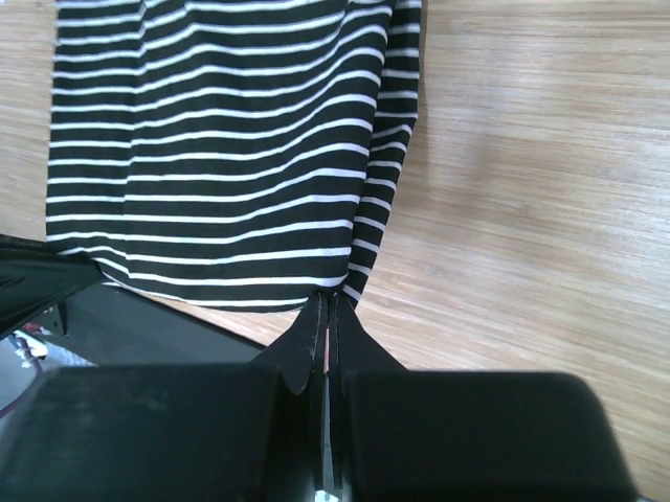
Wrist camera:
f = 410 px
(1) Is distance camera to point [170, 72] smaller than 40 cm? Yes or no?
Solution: yes
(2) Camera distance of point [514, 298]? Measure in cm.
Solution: Estimated at 19.9 cm.
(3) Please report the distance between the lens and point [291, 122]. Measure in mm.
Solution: That's 183 mm.
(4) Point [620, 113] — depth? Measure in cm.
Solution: 15.6 cm or so.
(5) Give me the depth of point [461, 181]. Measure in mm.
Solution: Roughly 193 mm.
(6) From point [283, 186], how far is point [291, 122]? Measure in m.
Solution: The distance is about 0.034 m.
